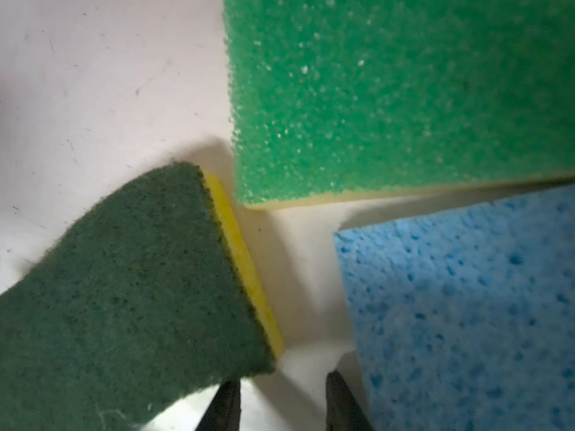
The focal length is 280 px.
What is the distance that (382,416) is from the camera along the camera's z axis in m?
0.081

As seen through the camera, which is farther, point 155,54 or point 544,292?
point 155,54

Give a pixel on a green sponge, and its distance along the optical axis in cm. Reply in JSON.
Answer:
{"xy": [449, 86], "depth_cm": 7.5}

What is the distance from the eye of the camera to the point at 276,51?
0.278ft

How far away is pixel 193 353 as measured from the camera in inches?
3.28

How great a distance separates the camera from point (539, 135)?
71 millimetres

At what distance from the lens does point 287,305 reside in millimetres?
101

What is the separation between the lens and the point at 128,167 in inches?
4.51

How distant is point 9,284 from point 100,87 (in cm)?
9.4

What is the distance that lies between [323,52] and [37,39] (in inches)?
5.22

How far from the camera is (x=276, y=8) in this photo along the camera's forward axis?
0.085 m

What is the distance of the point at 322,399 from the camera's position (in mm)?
98

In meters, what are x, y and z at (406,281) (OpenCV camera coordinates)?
(0.034, 0.018, 0.081)

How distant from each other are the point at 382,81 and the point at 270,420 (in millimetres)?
112

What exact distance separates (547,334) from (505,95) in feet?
0.191

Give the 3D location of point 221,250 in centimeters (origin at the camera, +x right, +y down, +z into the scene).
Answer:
(-2.0, 1.0, 8.4)

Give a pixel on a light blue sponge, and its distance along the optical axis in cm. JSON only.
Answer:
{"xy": [514, 326], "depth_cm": 7.5}

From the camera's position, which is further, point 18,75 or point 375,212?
point 18,75
